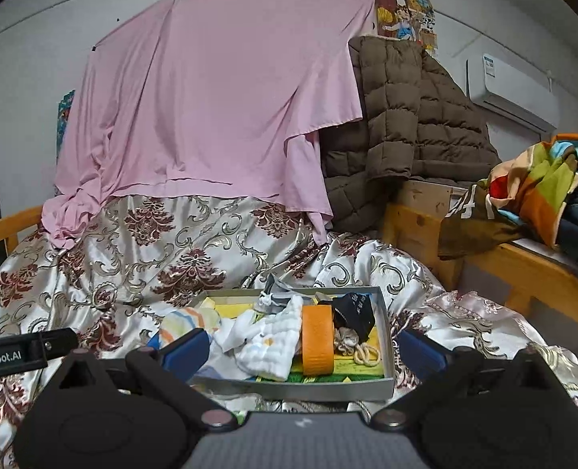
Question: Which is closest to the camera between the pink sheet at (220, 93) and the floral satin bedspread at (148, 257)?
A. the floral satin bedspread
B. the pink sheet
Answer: A

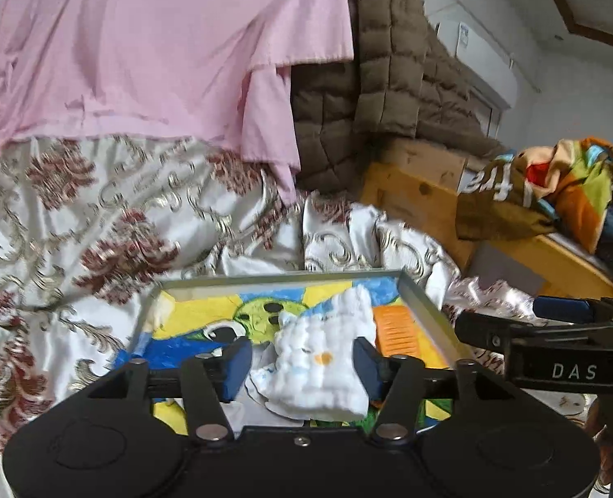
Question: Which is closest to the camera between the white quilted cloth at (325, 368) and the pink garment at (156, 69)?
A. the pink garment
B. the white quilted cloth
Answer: B

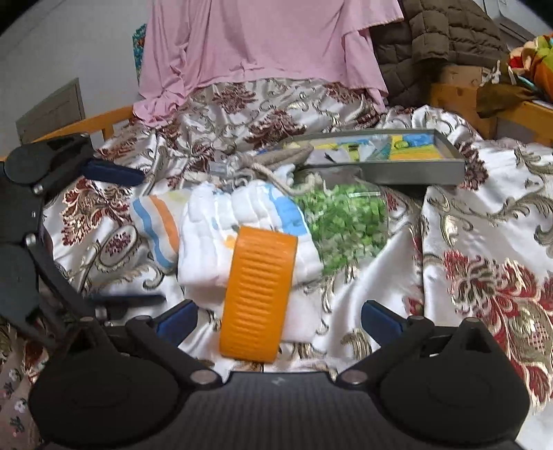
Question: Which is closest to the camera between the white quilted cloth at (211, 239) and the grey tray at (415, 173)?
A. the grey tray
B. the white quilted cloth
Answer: B

